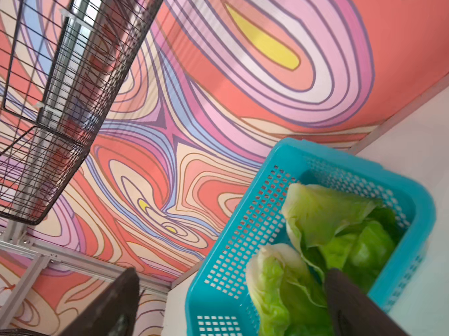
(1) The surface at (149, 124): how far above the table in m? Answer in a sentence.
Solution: The surface at (149, 124) is 0.317 meters above the table.
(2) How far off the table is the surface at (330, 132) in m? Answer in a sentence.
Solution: The surface at (330, 132) is 0.041 meters above the table.
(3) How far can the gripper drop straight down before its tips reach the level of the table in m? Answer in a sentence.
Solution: The tool tip's height over the table is 0.273 meters.
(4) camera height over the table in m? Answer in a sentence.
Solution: The lens's height over the table is 0.336 meters.
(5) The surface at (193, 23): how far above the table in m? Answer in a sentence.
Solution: The surface at (193, 23) is 0.339 meters above the table.
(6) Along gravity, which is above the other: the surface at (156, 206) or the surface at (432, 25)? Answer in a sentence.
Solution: Of the surface at (156, 206) and the surface at (432, 25), the surface at (156, 206) is higher.
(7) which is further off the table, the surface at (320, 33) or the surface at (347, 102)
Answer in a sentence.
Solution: Of the surface at (320, 33) and the surface at (347, 102), the surface at (320, 33) is higher.
